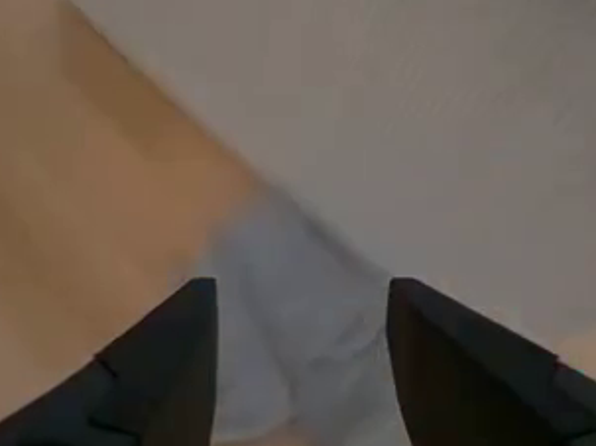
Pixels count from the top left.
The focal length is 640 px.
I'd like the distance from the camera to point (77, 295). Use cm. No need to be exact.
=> 29
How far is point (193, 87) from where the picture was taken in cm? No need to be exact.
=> 32
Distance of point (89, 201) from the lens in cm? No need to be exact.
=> 32
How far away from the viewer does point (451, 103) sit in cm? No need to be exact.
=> 20
